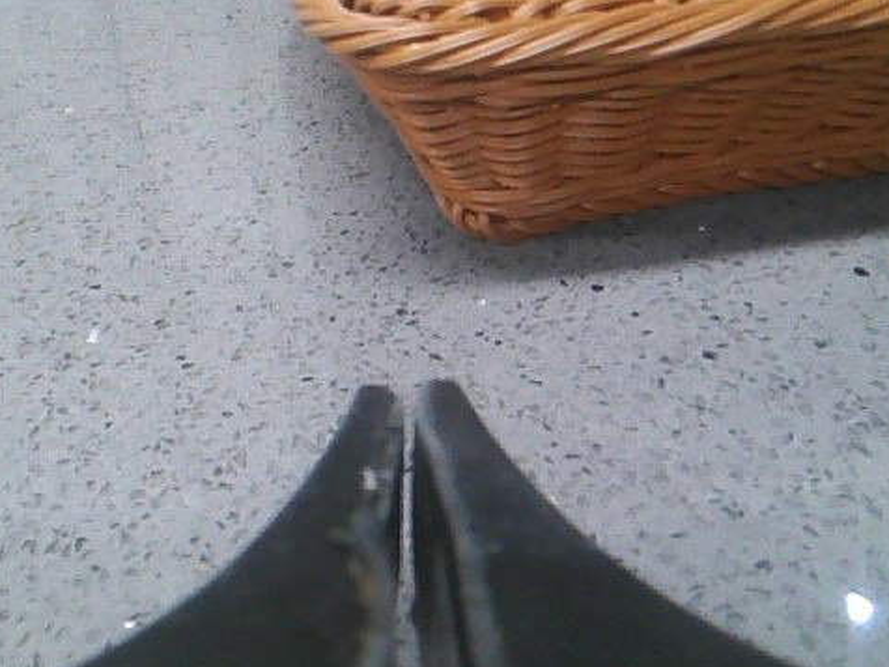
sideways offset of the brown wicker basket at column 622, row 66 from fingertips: right 1.7 inches
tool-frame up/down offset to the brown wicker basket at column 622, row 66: up 1.6 inches
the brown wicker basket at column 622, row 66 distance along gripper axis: 2.9 inches
